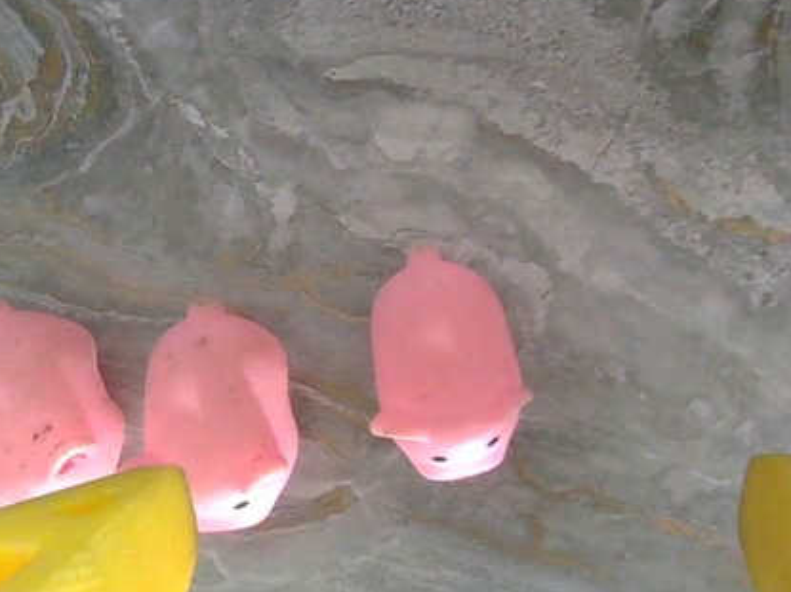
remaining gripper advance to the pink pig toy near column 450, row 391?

Approximately 5.0 centimeters.

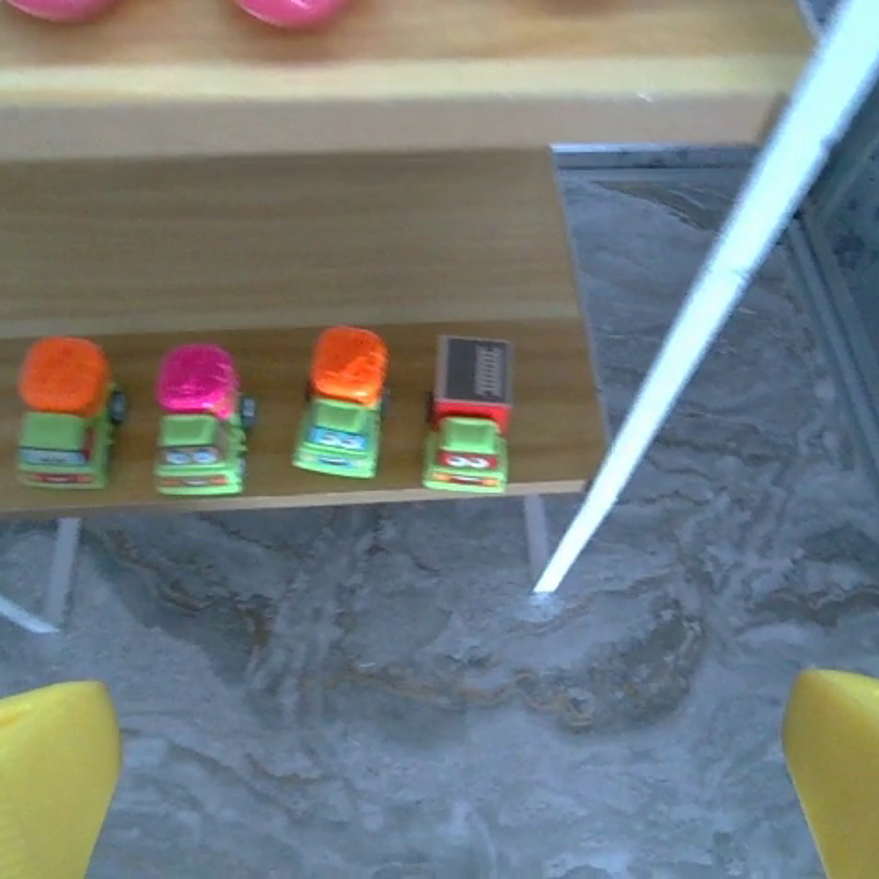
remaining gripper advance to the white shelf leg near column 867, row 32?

Approximately 6.2 centimeters.

